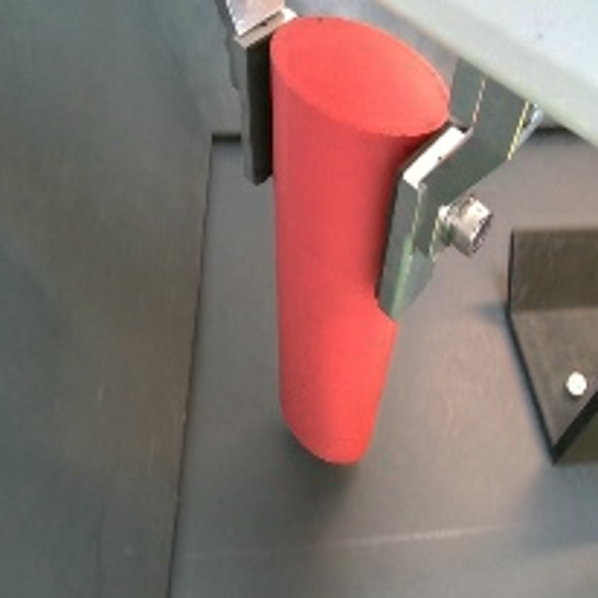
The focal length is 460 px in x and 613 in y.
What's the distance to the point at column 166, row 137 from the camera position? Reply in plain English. From the viewpoint of this photo, the point at column 166, row 137 is 32.9 centimeters away.
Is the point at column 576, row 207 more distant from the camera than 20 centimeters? yep
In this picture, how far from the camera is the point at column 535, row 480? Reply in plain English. The point at column 535, row 480 lies at roughly 24.9 centimeters from the camera.
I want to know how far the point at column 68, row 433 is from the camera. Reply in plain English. In this image, the depth of the point at column 68, row 433 is roughly 19.9 centimeters.
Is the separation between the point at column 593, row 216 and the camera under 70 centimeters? yep
